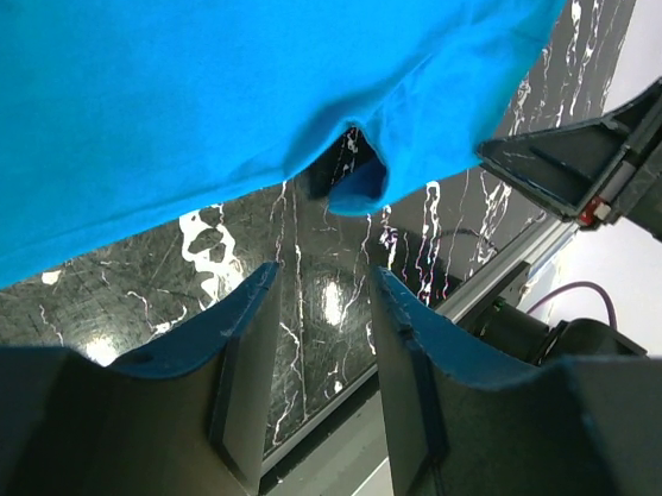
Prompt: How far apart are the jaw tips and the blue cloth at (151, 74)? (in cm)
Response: 9.0 centimeters

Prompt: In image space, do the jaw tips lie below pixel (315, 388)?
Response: no

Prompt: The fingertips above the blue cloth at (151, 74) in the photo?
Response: no

